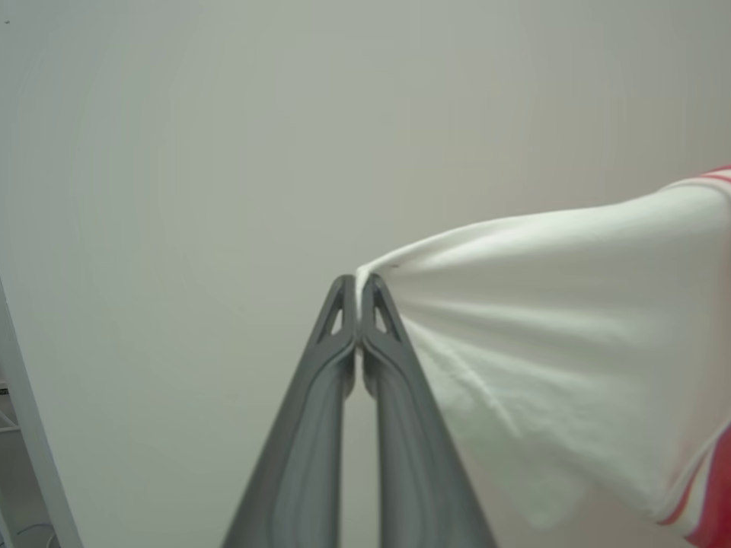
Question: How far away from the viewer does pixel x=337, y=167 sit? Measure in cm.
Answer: 33.4 cm

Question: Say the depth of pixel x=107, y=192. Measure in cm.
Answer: 32.8 cm

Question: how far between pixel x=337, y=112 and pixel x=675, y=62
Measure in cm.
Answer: 32.8 cm

